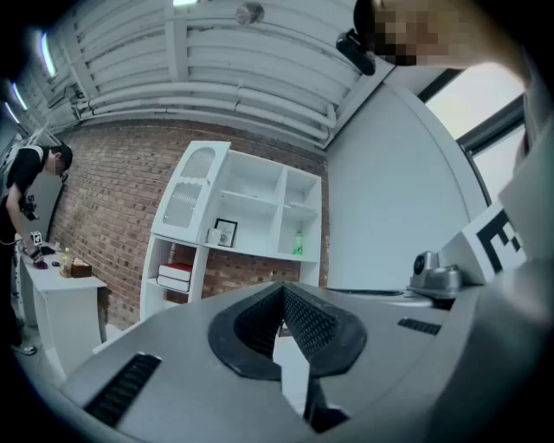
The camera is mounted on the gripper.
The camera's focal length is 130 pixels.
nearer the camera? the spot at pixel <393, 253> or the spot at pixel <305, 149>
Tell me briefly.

The spot at pixel <393, 253> is nearer.

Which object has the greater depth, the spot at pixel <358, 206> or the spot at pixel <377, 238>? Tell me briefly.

Farther: the spot at pixel <358, 206>

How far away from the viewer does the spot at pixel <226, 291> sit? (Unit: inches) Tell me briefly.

The spot at pixel <226, 291> sits about 33.0 inches away.

